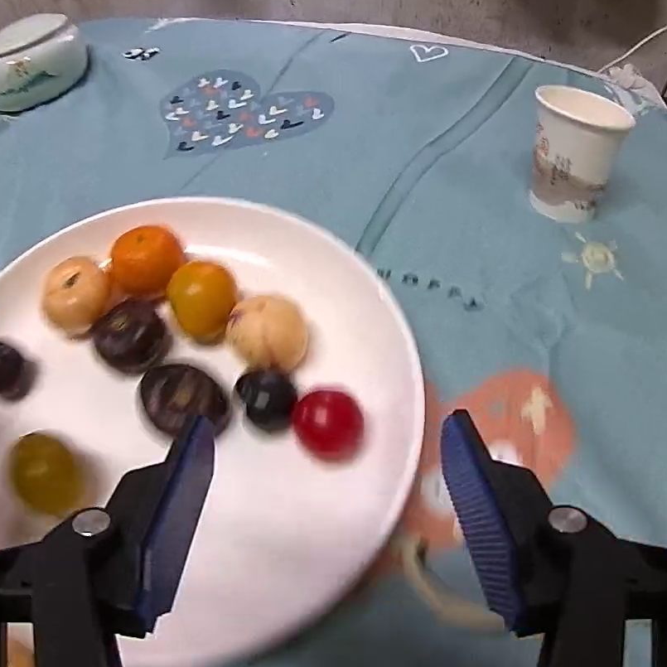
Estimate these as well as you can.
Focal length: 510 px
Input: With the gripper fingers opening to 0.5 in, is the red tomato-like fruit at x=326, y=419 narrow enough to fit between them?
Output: no
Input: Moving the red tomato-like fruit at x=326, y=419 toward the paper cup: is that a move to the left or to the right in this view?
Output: right
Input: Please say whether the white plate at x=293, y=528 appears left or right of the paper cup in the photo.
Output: left
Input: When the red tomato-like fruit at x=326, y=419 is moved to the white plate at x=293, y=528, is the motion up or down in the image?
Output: down
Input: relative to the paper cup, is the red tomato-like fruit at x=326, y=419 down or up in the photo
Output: down
